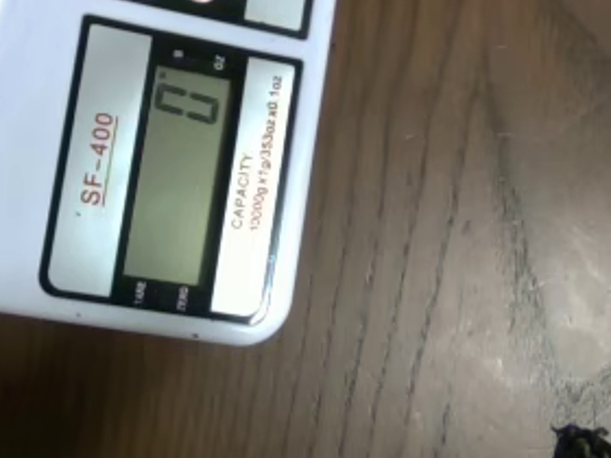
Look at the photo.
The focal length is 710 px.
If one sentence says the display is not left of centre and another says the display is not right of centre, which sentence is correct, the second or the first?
the second
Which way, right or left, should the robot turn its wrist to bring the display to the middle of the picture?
left
